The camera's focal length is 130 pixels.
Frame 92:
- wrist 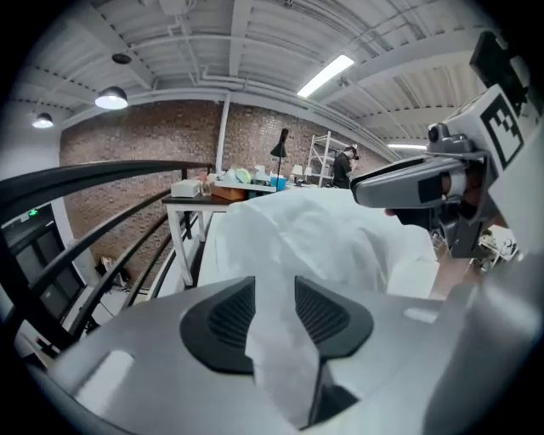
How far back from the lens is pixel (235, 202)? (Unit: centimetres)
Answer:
76
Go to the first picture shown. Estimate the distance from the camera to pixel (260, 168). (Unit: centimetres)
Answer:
88
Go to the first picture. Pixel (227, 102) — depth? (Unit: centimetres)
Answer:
204
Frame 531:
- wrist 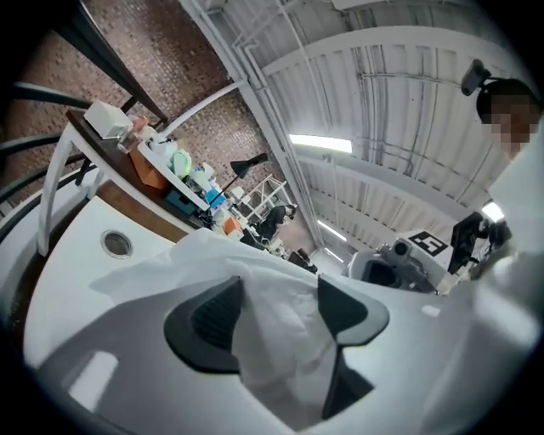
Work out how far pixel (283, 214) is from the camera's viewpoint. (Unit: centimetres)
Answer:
213
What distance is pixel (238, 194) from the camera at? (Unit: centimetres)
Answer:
220
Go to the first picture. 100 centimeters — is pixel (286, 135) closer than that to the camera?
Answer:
Yes.
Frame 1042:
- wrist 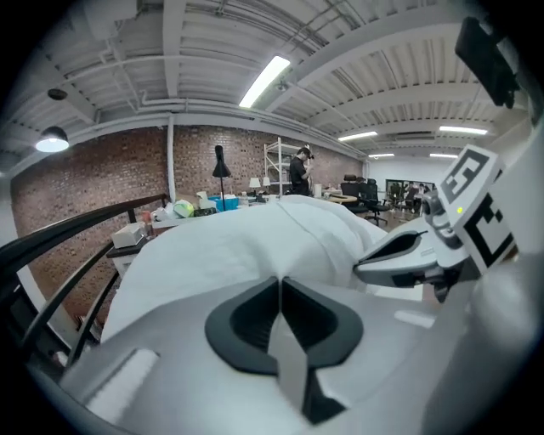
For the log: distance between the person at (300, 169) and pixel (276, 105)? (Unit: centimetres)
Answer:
158
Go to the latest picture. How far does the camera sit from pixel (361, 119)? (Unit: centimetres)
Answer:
290
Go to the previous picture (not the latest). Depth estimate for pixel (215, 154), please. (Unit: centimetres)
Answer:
228
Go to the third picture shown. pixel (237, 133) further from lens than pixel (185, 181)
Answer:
Yes.
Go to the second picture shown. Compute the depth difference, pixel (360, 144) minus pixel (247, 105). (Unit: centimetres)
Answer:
-34
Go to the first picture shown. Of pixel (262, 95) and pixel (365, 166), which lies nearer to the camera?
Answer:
pixel (262, 95)
